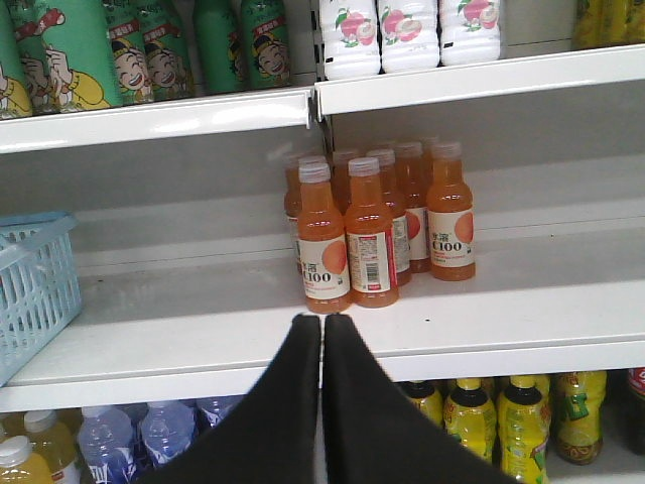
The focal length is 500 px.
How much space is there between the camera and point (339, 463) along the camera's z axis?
0.07 meters

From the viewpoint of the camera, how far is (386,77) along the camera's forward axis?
17.77 inches

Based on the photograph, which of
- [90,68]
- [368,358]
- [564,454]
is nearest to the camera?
[368,358]

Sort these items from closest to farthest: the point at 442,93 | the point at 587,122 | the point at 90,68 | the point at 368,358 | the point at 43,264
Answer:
the point at 368,358 < the point at 442,93 < the point at 90,68 < the point at 43,264 < the point at 587,122

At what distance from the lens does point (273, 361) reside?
0.305ft

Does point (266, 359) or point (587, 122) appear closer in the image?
point (266, 359)

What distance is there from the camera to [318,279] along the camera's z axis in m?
0.65

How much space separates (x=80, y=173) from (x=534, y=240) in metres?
0.78

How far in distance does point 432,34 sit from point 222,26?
0.34 m

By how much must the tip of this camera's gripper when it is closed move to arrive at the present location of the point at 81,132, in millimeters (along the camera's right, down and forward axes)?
(-228, -122, 360)

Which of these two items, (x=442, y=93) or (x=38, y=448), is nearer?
(x=442, y=93)

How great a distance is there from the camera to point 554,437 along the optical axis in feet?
2.48

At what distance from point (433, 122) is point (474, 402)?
0.43 meters

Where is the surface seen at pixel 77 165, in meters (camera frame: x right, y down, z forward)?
(-0.415, -0.107, 0.861)

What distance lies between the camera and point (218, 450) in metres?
0.07

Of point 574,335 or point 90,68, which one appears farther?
point 574,335

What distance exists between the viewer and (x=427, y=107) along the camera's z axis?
2.644ft

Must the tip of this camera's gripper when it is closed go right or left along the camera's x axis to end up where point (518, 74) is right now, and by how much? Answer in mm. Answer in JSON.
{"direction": "right", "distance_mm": 178}

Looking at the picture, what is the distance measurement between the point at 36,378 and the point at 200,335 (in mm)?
189

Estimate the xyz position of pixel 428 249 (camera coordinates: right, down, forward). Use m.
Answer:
(0.163, 0.032, 0.740)

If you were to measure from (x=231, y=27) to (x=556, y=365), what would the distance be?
0.62 metres

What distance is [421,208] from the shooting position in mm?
721

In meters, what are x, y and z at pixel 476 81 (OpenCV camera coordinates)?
(0.141, -0.132, 0.448)

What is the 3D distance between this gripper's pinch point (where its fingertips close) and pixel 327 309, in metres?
0.54

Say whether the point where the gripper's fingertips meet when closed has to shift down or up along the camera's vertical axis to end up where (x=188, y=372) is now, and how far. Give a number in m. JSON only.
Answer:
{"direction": "down", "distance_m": 0.134}

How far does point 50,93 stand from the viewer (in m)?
0.56

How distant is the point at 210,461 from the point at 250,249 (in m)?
0.83
